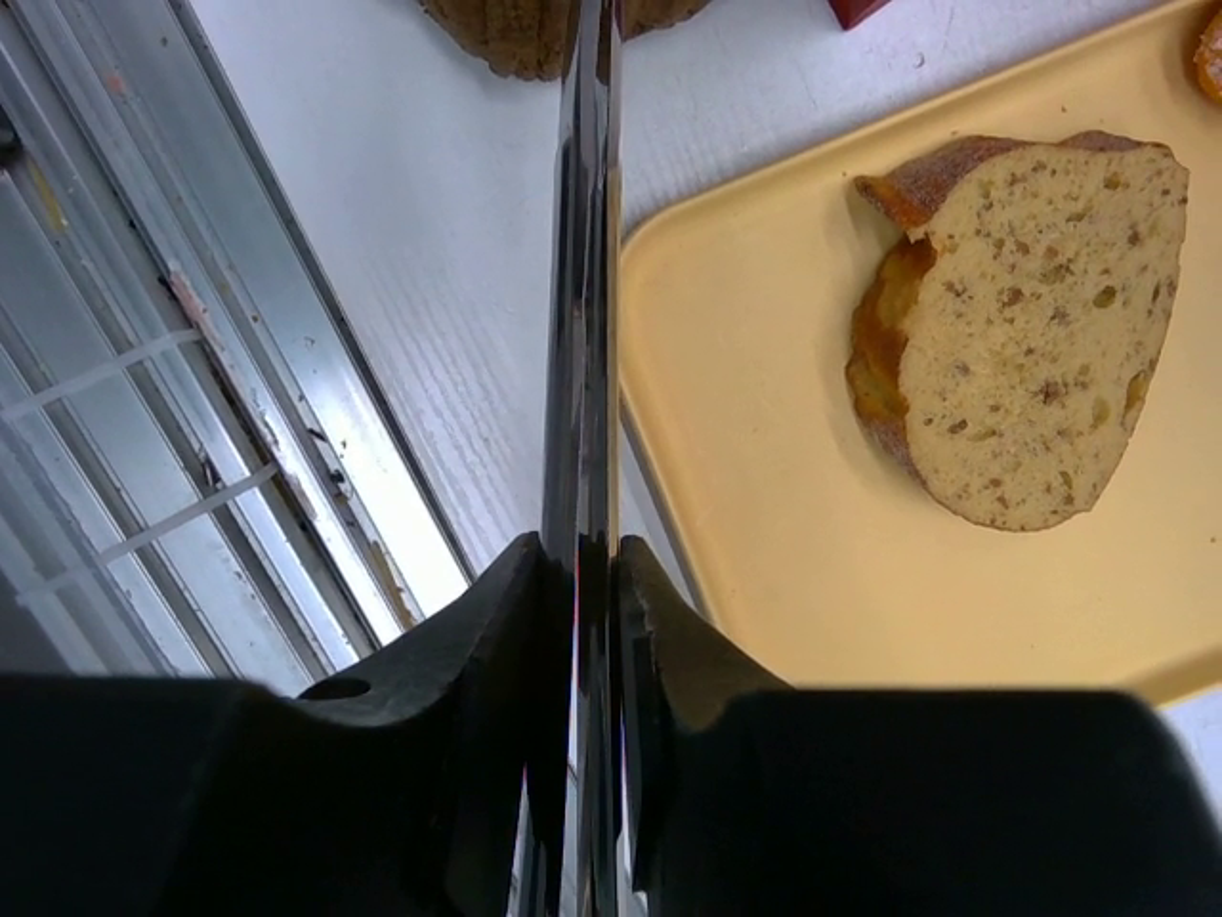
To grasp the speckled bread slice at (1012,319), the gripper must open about 9 cm.
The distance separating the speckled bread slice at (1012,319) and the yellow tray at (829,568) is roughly 10 cm.
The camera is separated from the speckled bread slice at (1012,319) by 21 cm.
